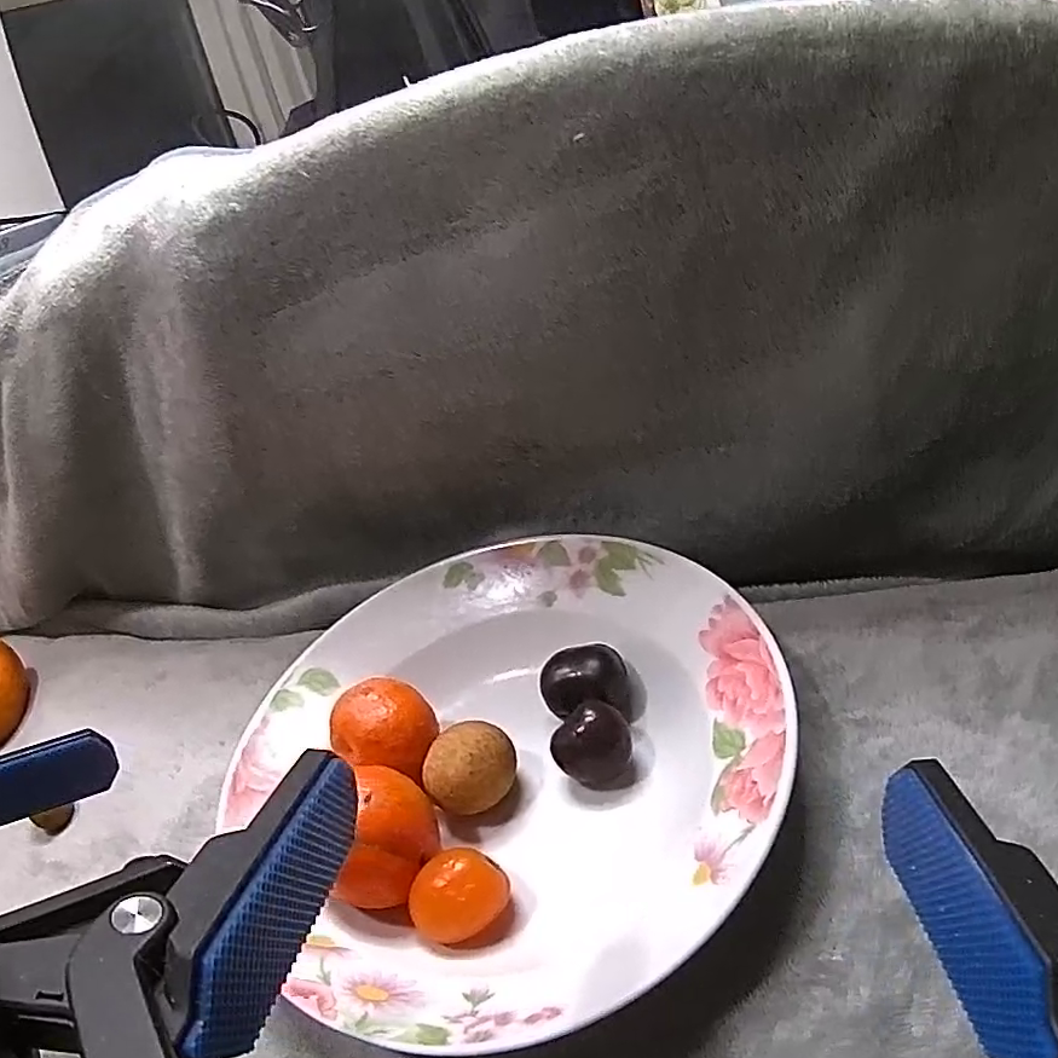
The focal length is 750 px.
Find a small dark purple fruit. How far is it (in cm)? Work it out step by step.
Position in the image: (593, 740)
Endpoints: (571, 776), (621, 714)
Apparent size = sqrt((621 - 571)^2 + (776 - 714)^2) = 80 px
Actual size ≈ 2.3 cm
Distance from the camera = focal length * actual size / apparent size = 750 * 2.3 / 80 = 21.6 cm
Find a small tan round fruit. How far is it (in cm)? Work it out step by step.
Position in the image: (472, 762)
Endpoints: (422, 768), (515, 768)
Apparent size = 515 - 422 = 93 px
Actual size ≈ 2.7 cm
Distance from the camera = focal length * actual size / apparent size = 750 * 2.7 / 93 = 21.8 cm
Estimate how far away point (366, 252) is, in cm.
21.0
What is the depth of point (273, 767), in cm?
22.3
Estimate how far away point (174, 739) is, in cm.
27.8
